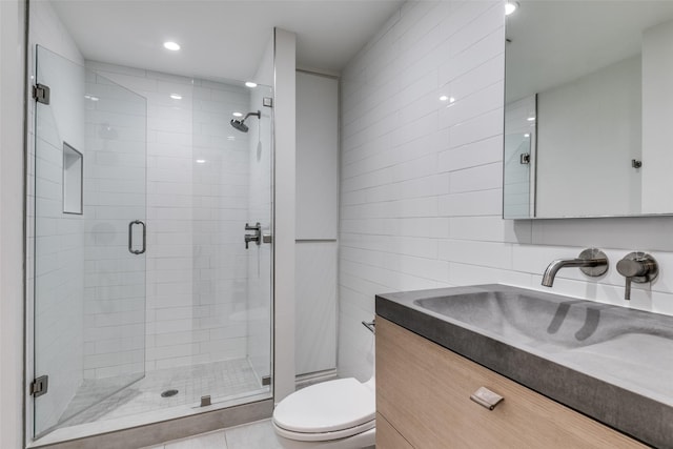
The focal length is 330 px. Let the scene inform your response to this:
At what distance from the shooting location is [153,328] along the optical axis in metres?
2.36

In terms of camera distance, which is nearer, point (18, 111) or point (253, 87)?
point (18, 111)

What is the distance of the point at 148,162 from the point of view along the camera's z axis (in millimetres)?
2305

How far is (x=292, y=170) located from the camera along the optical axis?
2188 mm

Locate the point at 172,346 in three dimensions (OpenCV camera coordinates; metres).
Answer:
(-1.18, 0.88, 2.38)

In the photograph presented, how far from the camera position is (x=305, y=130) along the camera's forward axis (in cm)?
262

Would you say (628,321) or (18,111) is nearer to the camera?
(628,321)

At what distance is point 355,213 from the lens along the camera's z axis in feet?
8.03

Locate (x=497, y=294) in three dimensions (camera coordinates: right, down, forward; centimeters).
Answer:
(56, 25, 115)

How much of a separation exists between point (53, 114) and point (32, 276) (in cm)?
88

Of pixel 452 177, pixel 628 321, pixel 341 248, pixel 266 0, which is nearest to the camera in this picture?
pixel 628 321

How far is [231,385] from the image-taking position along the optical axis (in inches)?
87.0

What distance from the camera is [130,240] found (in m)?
2.19

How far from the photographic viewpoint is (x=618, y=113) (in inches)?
37.1

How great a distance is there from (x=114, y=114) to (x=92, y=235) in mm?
783

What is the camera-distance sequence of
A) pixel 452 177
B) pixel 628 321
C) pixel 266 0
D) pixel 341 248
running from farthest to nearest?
pixel 341 248
pixel 266 0
pixel 452 177
pixel 628 321

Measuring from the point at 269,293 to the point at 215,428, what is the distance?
846 millimetres

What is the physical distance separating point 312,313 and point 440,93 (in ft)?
6.03

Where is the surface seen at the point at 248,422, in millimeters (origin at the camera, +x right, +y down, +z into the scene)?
(-550, 1238, 2070)

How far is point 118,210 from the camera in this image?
2137mm

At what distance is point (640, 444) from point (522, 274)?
0.83 meters

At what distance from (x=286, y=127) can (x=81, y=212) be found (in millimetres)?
1359

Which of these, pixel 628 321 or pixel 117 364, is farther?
pixel 117 364
